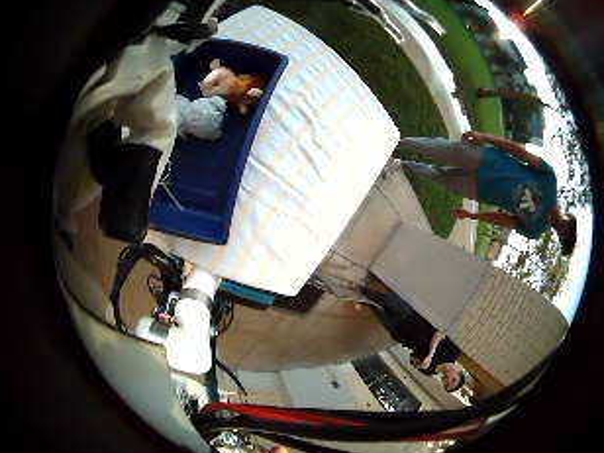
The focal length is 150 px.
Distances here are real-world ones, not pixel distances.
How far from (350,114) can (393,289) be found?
1.719 m

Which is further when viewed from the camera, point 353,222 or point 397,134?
point 353,222

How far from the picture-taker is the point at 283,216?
0.392 metres

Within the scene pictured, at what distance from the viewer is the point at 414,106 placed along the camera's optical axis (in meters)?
1.077

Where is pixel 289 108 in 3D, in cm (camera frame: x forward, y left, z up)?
(29.1, 3.8, 28.3)

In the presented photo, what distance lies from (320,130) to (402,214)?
5.953 ft

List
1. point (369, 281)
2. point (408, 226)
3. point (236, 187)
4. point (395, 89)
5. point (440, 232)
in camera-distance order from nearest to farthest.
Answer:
point (236, 187)
point (395, 89)
point (408, 226)
point (369, 281)
point (440, 232)

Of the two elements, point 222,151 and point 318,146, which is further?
point 318,146

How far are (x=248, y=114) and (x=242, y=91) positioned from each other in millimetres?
67

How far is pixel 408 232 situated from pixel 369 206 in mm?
698

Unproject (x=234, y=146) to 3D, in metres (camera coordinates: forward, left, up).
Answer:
(0.288, 0.157, 0.176)

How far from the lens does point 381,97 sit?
96.4 cm

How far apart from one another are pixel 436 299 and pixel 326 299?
1.201 metres

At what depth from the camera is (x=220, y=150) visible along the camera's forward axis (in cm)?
28.2

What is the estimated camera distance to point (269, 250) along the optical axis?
1.361 ft

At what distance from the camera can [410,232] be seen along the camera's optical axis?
4.997ft

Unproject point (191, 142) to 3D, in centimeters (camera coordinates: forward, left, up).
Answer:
(25.1, 25.4, 17.8)

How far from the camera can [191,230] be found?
25.1cm

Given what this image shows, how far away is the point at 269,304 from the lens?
581 millimetres

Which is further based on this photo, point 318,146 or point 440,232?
point 440,232

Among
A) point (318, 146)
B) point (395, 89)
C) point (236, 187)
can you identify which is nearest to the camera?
point (236, 187)

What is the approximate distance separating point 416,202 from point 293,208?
2.063 meters

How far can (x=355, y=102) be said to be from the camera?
32.3 cm
